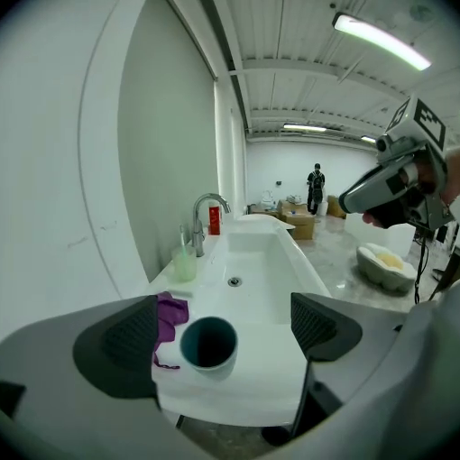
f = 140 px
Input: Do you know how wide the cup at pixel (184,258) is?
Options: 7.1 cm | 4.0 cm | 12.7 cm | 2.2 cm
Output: 7.1 cm
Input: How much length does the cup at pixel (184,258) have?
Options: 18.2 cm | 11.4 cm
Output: 11.4 cm
